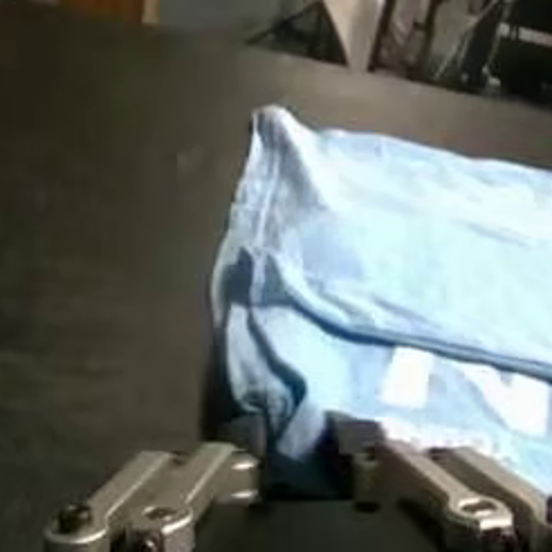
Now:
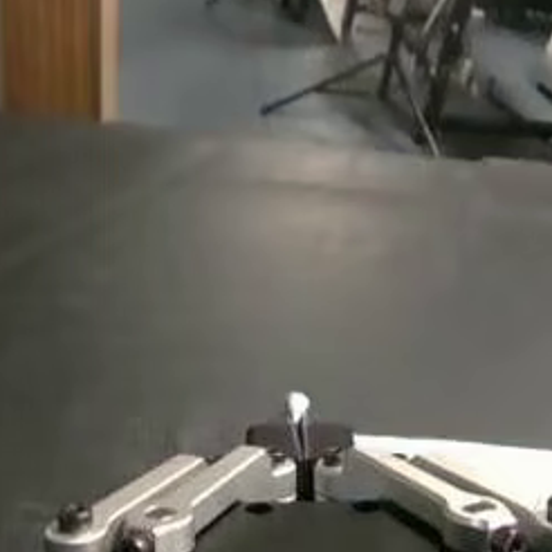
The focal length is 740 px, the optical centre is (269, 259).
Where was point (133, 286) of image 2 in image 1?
[156, 98]
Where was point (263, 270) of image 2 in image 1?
[249, 106]
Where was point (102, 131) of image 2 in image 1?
[147, 34]
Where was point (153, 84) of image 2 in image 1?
hidden
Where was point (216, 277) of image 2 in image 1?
[215, 104]
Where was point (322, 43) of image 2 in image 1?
hidden
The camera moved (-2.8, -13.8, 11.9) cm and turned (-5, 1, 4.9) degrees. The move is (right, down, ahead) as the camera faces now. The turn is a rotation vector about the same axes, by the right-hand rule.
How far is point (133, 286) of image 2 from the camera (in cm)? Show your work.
Match in image 1: (156, 98)
Lens distortion: small
Without the rotation = (156, 98) rotated by (5, -1, -4.9) degrees = (124, 40)
Disparity in y = 40 − 286 = -246 px
Pixels from centre = 40 − 259 = -219 px
Depth = (focal length × move down − pixels from centre × move ahead) / disparity = (740 × (-13.8) − (-219) × 11.9) / (-246) = (-10212 − (-2606.1)) / (-246) = -7605.9 / (-246) = 30.9 cm
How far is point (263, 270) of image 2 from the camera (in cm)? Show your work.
Match in image 1: (249, 106)
Lens distortion: small
Without the rotation = (249, 106) rotated by (5, -1, -4.9) degrees = (219, 40)
Disparity in y = 40 − 270 = -230 px
Pixels from centre = 40 − 259 = -219 px
Depth = (focal length × move down − pixels from centre × move ahead) / disparity = (740 × (-13.8) − (-219) × 11.9) / (-230) = (-10212 − (-2606.1)) / (-230) = -7605.9 / (-230) = 33.1 cm
